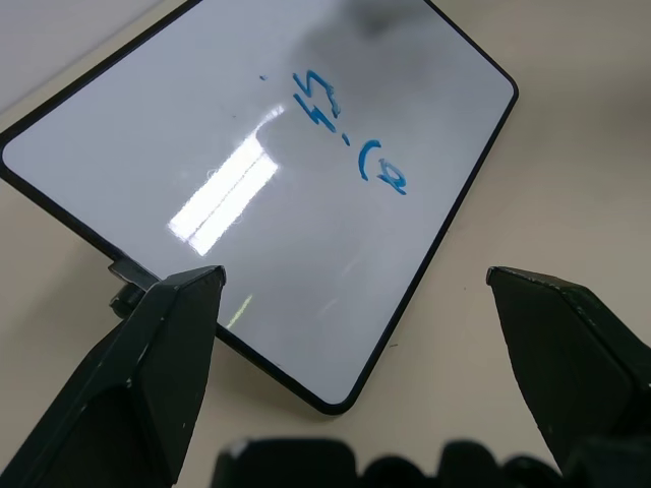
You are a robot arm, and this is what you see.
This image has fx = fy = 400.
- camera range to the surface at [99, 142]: 17.1 centimetres
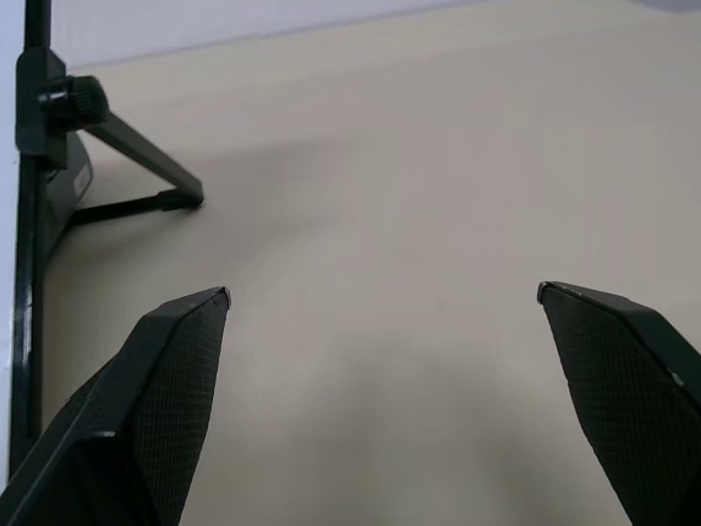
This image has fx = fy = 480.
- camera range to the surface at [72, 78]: 12.9 centimetres
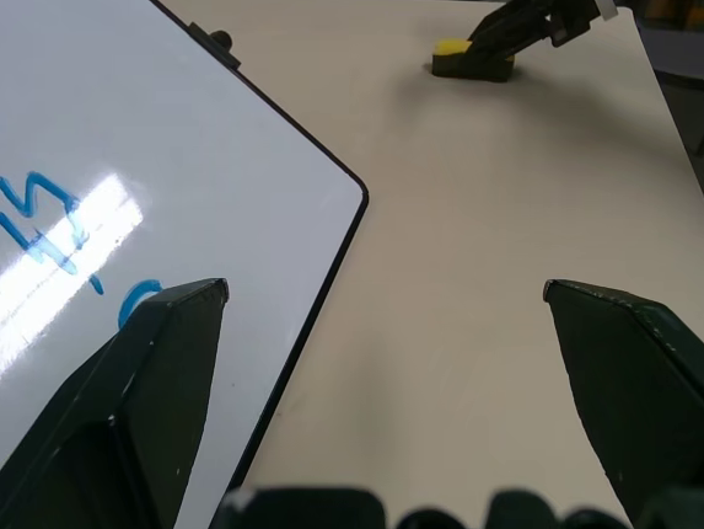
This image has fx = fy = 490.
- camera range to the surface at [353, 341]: 21.4 centimetres
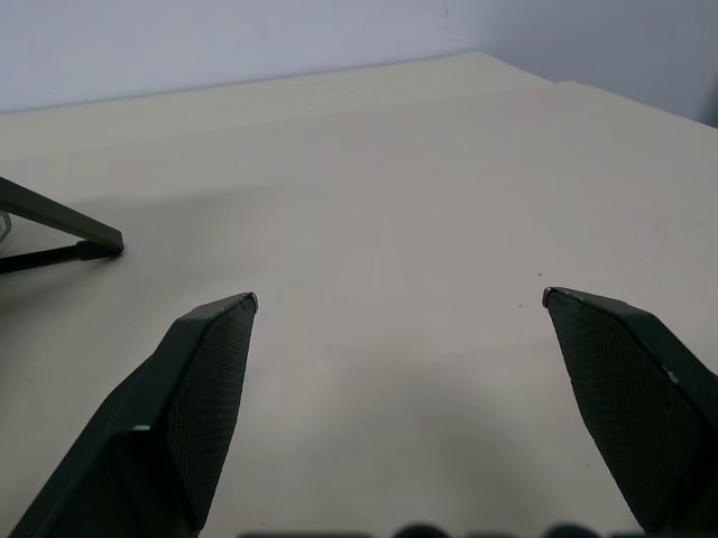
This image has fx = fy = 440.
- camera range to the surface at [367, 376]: 15.2 centimetres
